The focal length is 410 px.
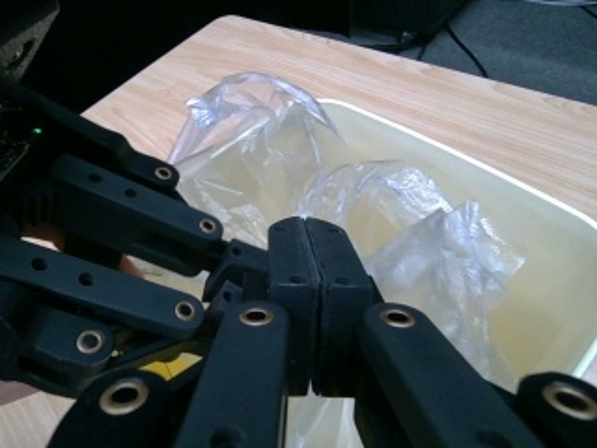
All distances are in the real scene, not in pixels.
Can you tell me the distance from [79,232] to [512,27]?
72.16 inches

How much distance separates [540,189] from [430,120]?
0.379 feet

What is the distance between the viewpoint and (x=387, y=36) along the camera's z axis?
1.580m

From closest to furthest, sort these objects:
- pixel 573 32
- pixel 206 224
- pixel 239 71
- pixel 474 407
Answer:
pixel 474 407 → pixel 206 224 → pixel 239 71 → pixel 573 32

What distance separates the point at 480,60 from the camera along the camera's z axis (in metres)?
1.469

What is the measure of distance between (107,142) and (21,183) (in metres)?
0.027

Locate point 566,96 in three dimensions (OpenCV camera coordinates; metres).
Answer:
(0.814, -0.391, 1.297)

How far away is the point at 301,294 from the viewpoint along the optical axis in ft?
0.246

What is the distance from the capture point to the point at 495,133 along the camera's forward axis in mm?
372

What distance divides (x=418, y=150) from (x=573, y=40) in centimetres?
166.6

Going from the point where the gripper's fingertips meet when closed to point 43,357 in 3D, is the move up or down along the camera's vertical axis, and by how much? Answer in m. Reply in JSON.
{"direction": "down", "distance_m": 0.021}

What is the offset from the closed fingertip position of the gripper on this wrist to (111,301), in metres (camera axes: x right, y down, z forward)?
(-0.038, 0.009, -0.033)

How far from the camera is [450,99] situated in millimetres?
407

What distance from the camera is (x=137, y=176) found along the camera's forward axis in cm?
12.6

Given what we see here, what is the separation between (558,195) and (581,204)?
1.6 centimetres

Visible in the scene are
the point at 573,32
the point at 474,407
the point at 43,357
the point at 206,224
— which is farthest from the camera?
the point at 573,32

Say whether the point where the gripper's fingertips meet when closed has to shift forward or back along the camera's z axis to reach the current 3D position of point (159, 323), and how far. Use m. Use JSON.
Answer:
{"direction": "back", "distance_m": 0.036}

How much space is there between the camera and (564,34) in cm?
148.6

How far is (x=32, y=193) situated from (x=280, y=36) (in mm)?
492

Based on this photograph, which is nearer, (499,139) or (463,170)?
(463,170)

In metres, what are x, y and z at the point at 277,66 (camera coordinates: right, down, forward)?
(-0.027, -0.192, 0.493)

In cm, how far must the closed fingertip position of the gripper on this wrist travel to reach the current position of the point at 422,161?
9.2

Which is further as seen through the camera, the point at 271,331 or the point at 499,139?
the point at 499,139

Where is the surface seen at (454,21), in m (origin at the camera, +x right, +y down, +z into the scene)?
(0.611, -0.801, 1.645)

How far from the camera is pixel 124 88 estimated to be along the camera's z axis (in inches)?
20.36

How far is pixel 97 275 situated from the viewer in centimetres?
8.8

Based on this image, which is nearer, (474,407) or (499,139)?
(474,407)
